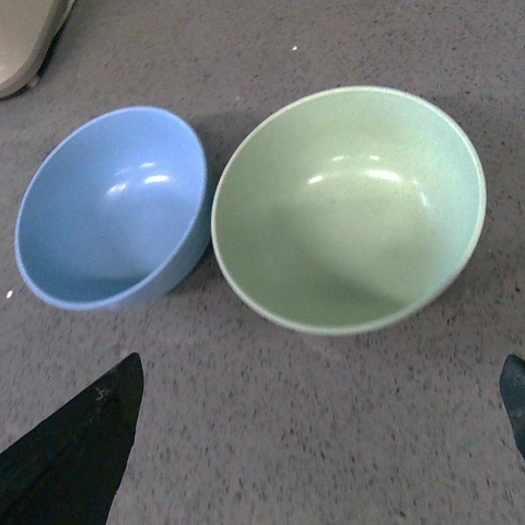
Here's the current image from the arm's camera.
Operator: With the wrist camera held in place, toward which side should the blue bowl located at (114, 221) be moved to centre it horizontally in the image?
Robot: right
Operator: Should the green bowl located at (349, 205) be moved right or left so that it lands in the horizontal middle of the photo?
Robot: left
Operator: Does moving the gripper forward 0.1 metres result in the fingertips stopping short of the green bowl located at (349, 205)? Reply YES or NO.
Robot: YES
Operator: If the gripper moves 0.32 metres forward, will its fingertips overshoot the blue bowl located at (114, 221)? Reply YES or NO.
Robot: YES
